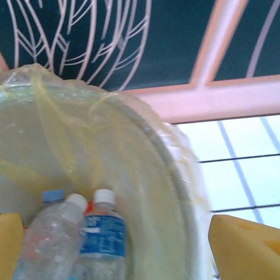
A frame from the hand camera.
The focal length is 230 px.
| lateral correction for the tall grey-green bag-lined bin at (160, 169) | right by 34 mm |
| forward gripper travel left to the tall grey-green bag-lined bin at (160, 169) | 75 mm |
